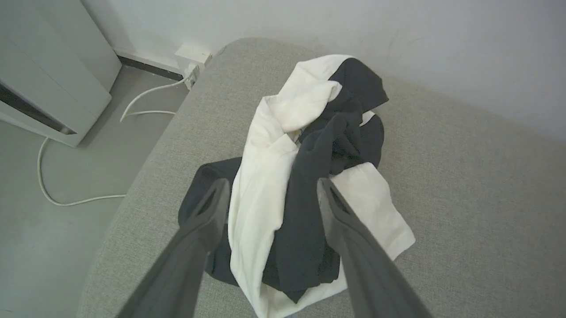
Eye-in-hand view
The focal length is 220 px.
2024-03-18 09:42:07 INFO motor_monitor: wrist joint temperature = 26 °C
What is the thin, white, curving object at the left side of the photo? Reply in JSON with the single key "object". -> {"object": "cable"}
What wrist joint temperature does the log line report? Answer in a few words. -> 26 °C
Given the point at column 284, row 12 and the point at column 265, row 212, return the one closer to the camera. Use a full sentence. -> Of the point at column 284, row 12 and the point at column 265, row 212, the camera is closer to the point at column 265, row 212.
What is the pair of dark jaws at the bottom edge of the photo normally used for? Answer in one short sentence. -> They are used for gripping and picking things up.
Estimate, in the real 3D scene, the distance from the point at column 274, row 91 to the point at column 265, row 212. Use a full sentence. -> The straight-line distance between the point at column 274, row 91 and the point at column 265, row 212 is 21.4 cm.
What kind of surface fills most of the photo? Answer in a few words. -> A grey, fabric-like surface
